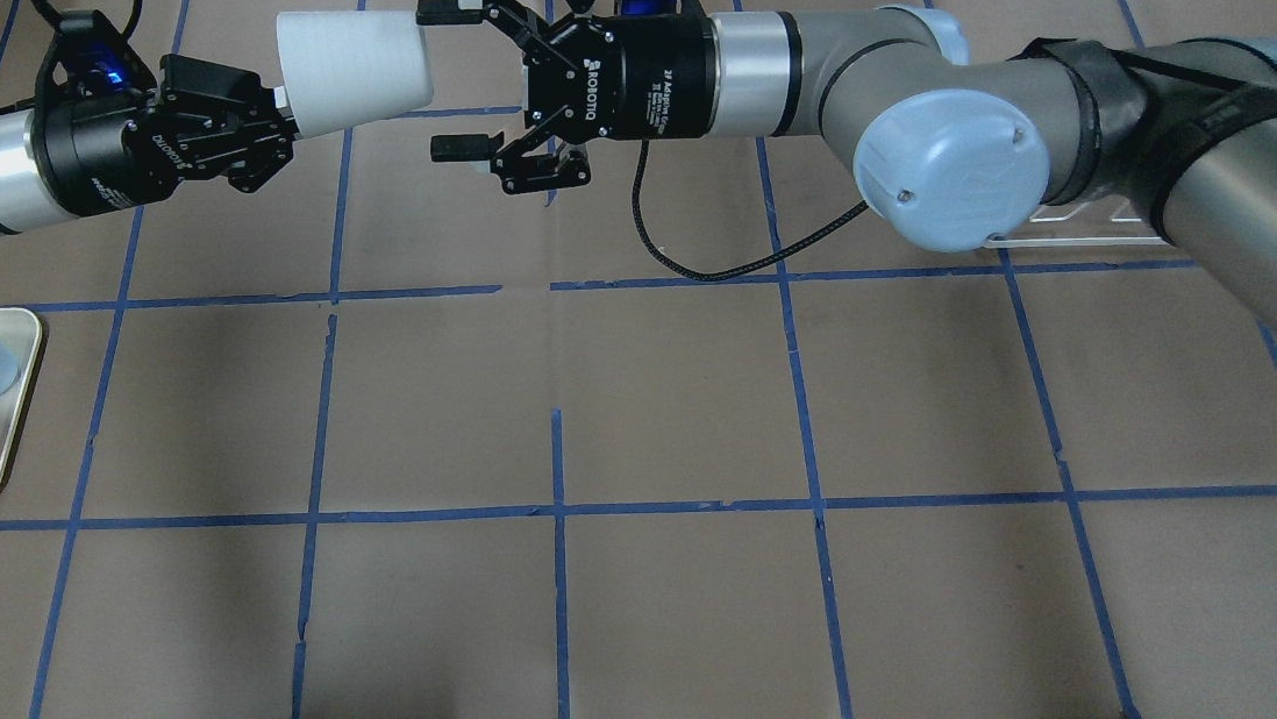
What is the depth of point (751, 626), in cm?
73.6
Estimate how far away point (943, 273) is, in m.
0.866
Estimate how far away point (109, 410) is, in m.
0.855
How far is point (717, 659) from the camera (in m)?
0.720
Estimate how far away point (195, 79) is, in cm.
49.1
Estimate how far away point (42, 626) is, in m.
0.766
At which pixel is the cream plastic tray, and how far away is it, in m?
(20, 329), 0.896 m
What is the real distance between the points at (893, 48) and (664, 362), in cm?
45.3
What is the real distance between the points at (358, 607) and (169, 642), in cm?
17.6
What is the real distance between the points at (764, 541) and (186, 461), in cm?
57.8
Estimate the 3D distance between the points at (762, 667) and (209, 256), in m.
0.712
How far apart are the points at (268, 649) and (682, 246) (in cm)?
57.8
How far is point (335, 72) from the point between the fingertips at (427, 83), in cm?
5.6
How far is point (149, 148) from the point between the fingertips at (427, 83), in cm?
18.7
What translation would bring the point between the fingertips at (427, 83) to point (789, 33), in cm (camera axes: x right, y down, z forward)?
21.9, -2.7, -1.1
